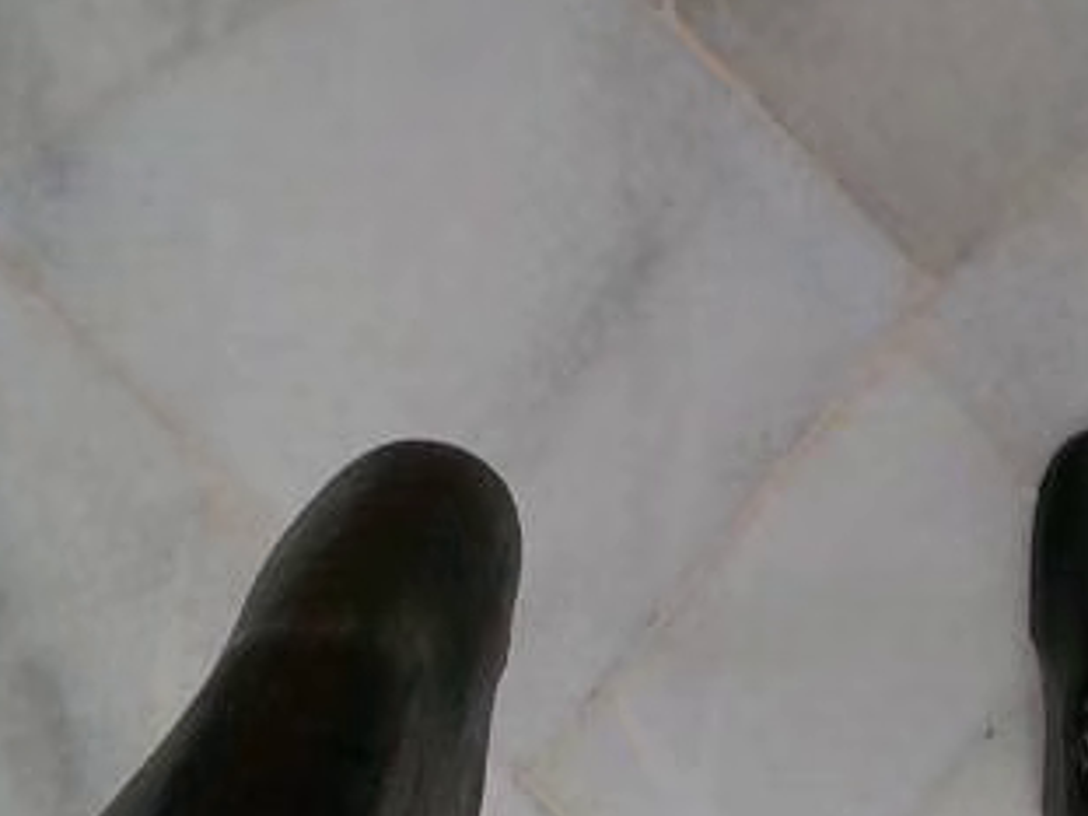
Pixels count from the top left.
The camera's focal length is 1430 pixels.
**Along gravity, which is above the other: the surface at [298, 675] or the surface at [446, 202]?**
surface at [298, 675]

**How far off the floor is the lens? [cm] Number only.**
63.9

